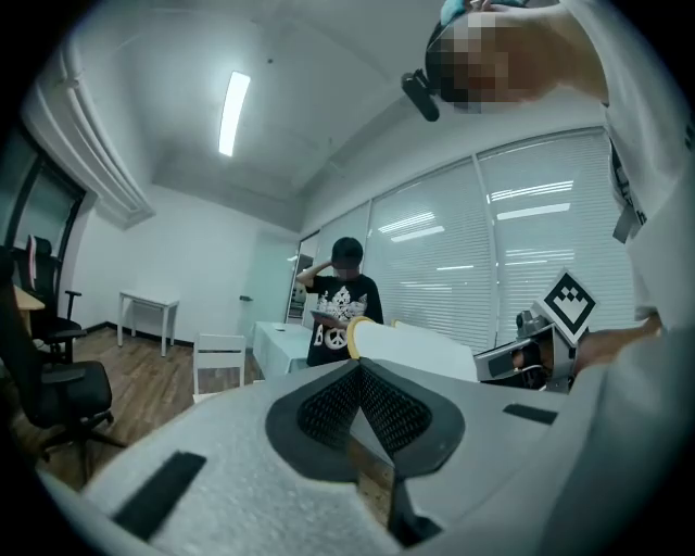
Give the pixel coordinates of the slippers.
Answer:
(407,346)

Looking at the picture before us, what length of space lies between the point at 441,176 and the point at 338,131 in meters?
1.639

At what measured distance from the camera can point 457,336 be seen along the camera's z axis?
0.814 meters

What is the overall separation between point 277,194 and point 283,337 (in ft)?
9.199

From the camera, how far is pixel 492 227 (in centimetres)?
76.4

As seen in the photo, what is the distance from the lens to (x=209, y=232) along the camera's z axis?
2.134 meters

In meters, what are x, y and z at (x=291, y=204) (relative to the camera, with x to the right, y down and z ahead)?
(-1.230, -1.547, 3.095)

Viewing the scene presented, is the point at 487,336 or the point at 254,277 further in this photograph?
the point at 254,277

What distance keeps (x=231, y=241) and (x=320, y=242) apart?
1561mm

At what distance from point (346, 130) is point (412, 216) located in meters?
1.669

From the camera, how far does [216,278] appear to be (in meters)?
2.210

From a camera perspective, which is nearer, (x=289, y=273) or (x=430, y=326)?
(x=430, y=326)

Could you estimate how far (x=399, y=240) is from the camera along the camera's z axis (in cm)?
129.7

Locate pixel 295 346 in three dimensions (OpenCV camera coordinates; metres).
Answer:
(-0.433, 0.526, 1.193)

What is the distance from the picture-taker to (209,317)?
2.108m

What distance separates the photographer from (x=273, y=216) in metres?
2.851

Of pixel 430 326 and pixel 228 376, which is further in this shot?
pixel 228 376

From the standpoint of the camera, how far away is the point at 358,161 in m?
2.083
